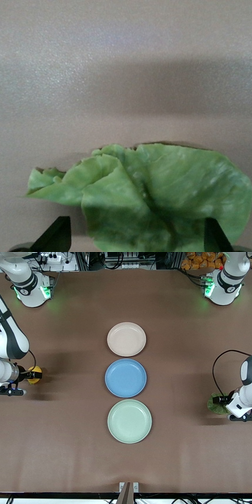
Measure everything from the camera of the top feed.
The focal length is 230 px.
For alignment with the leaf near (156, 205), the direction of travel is right.
